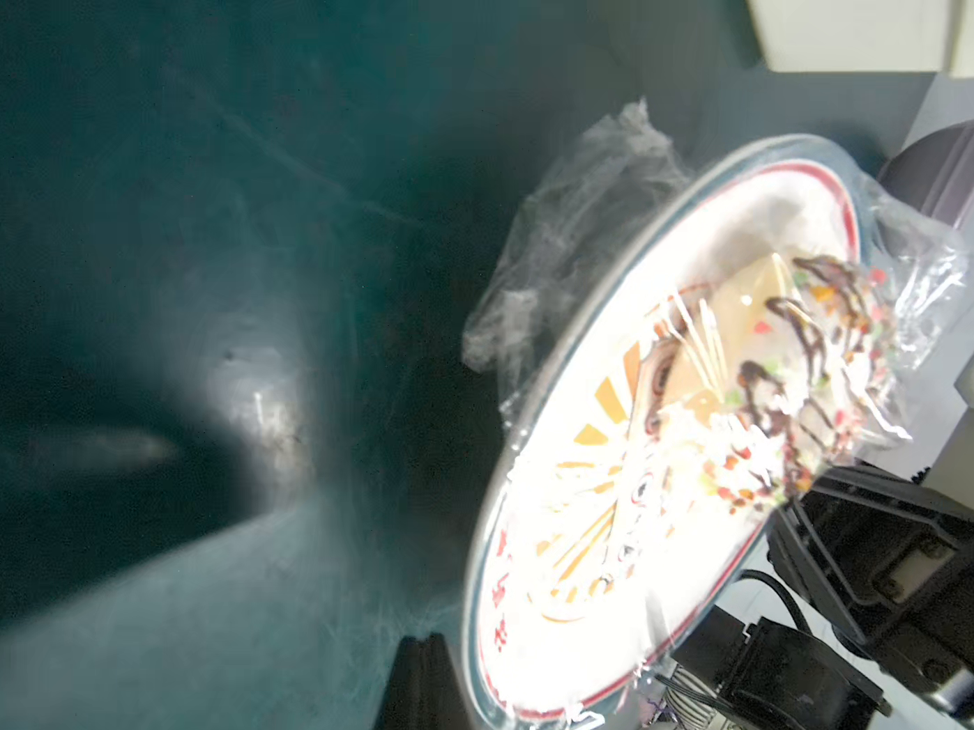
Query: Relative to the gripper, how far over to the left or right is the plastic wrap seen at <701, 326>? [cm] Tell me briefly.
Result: Probably 6.8 cm right.
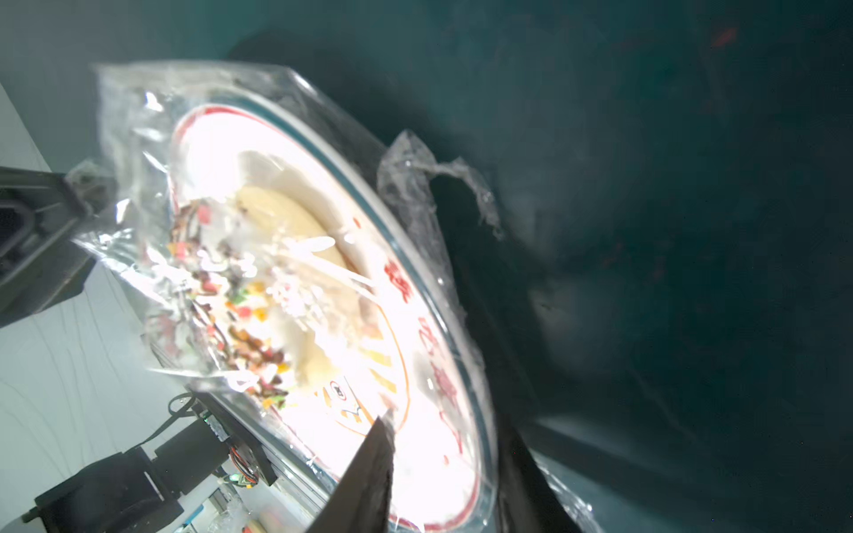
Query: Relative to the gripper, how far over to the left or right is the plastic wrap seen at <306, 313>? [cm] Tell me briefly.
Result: Probably 4.6 cm left.
